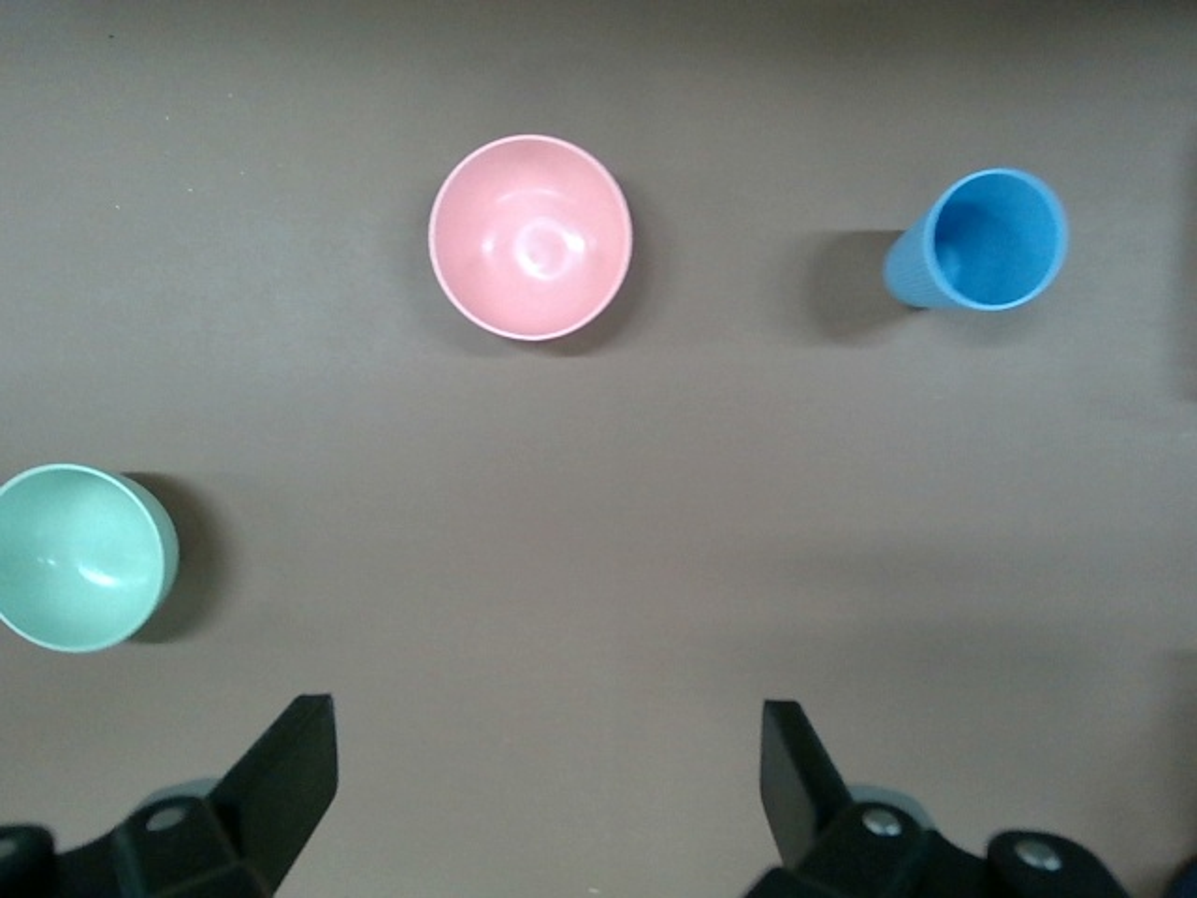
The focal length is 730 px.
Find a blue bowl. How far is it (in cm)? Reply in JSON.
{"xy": [88, 543], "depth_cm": 54.4}
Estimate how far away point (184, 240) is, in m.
0.540
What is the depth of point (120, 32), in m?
0.530
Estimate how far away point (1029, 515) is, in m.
0.541
